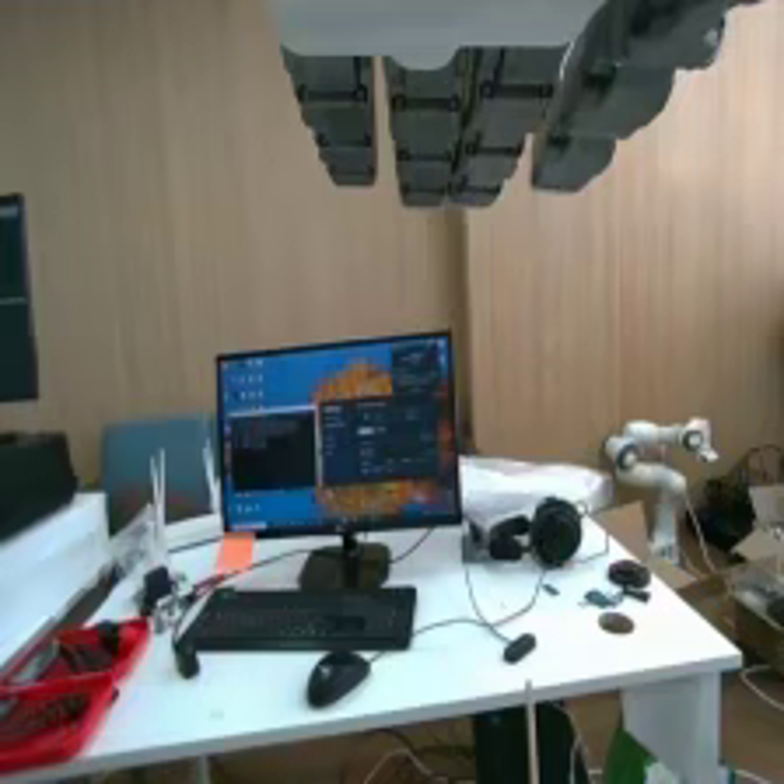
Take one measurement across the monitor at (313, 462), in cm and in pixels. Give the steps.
True size ~ 53.6 cm
Opposite edges: (221, 467), (455, 455)
Size in the image = sqrt((455 - 221)**2 + (467 - 455)**2) = 234 px
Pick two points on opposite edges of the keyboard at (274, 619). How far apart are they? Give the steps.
True size ~ 42.7 cm
Opposite edges: (197, 619), (411, 619)
Size in the image = 411 - 197 = 214 px
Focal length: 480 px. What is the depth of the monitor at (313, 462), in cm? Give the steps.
Depth = focal length * true size / size in the image = 480 * 53.6 / 234 = 109.9 cm
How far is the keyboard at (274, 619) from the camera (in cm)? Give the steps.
Depth = focal length * true size / size in the image = 480 * 42.7 / 214 = 95.8 cm
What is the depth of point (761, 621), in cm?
187.2
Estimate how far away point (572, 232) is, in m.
2.612
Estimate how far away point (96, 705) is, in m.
0.743
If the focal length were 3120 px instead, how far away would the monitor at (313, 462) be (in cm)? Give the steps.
Depth = focal length * true size / size in the image = 3120 * 53.6 / 234 = 714.7 cm
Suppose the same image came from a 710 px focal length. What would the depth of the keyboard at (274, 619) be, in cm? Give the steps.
Depth = focal length * true size / size in the image = 710 * 42.7 / 214 = 141.7 cm
